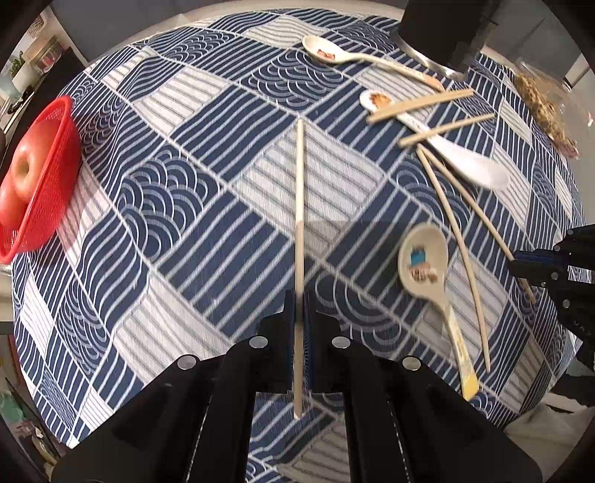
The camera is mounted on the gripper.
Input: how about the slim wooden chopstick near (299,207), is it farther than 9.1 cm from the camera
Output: Yes
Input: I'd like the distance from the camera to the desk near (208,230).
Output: 13.3 cm
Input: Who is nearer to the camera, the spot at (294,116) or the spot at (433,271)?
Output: The spot at (433,271)
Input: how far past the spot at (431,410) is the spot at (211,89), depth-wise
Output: 11.4 cm
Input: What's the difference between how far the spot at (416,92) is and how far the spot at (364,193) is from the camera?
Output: 2.2 cm
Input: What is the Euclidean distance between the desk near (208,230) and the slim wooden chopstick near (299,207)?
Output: 5.7 cm
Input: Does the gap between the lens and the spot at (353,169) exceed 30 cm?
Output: No
